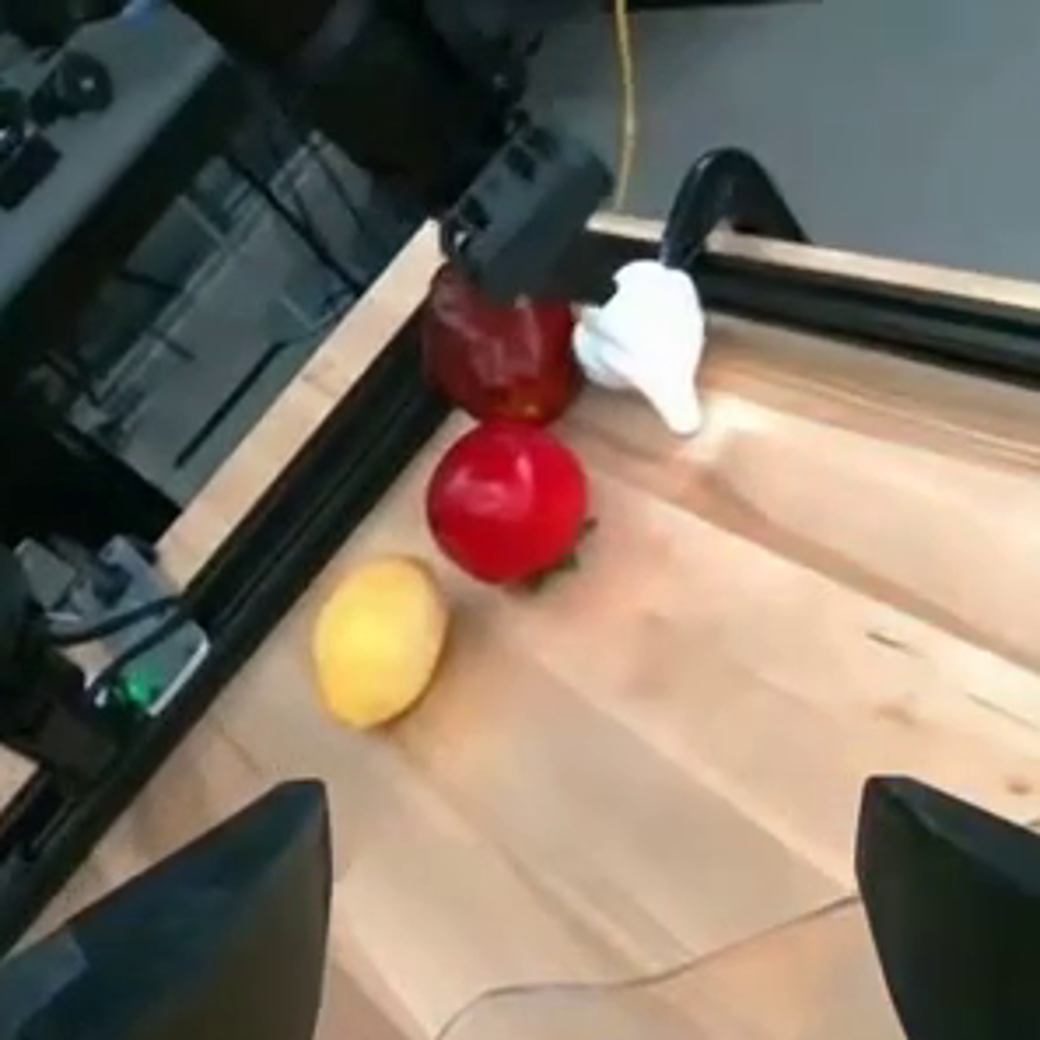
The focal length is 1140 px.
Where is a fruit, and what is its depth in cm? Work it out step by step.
Location: (383, 618)
Edge pixels: (379, 562), (379, 723)
Apparent span = 723 - 562 = 161 px
Actual span: about 7.1 cm
Depth = focal length * actual span / apparent span = 1140 * 7.1 / 161 = 50.3 cm
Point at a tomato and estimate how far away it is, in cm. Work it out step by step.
Location: (505, 495)
Edge pixels: (507, 421), (507, 583)
Apparent span = 583 - 421 = 162 px
Actual span: about 6.9 cm
Depth = focal length * actual span / apparent span = 1140 * 6.9 / 162 = 48.6 cm
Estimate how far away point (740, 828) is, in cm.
38.5
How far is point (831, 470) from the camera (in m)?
0.444
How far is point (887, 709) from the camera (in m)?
0.375
